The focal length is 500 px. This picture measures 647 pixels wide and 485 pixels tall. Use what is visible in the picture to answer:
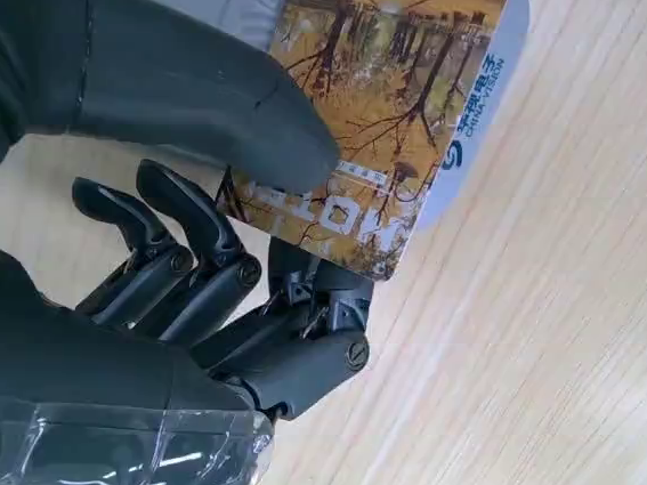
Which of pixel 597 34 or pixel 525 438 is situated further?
pixel 525 438

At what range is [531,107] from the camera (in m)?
0.18

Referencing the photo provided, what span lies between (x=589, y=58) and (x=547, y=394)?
150 mm

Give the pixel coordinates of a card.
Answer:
(379, 107)

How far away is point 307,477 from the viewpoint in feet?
0.76

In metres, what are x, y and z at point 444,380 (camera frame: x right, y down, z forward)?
(0.053, 0.061, 0.217)

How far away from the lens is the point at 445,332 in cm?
20.6

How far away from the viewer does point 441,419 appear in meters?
0.23

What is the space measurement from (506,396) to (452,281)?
0.07 metres

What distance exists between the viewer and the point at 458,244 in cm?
18.9

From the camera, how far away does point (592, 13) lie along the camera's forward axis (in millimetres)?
172

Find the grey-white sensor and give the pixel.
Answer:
(486, 107)

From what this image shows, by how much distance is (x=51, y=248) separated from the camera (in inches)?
7.43

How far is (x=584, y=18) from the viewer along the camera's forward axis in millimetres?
172

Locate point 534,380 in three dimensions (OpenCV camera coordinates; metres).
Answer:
(0.098, 0.064, 0.228)

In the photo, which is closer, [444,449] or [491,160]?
[491,160]

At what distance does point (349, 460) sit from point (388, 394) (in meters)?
0.04

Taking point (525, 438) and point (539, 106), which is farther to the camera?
point (525, 438)

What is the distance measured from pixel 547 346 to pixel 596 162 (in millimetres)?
84
